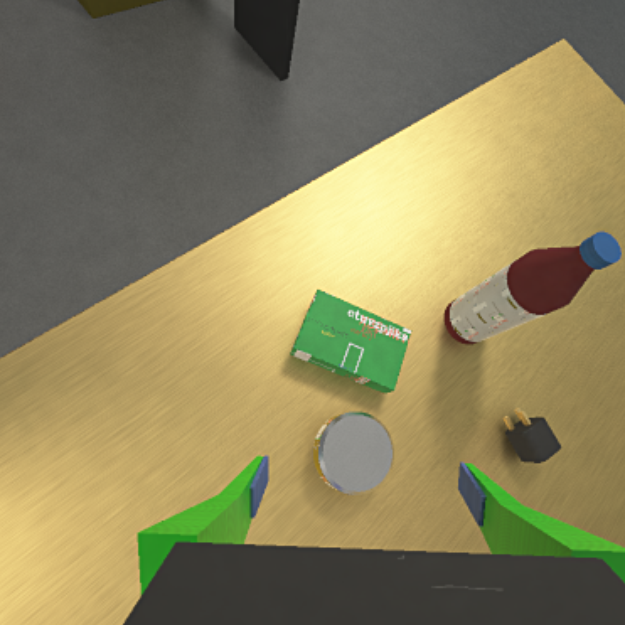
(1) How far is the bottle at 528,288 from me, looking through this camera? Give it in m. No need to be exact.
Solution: 0.35 m
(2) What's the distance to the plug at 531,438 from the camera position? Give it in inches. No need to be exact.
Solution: 16 in
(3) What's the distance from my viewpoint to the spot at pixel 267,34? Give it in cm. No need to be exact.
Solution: 146 cm
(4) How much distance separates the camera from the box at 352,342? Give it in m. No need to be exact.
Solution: 0.42 m
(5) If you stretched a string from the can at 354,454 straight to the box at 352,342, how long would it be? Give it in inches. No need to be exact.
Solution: 5 in
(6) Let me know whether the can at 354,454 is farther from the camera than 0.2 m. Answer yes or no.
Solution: Yes
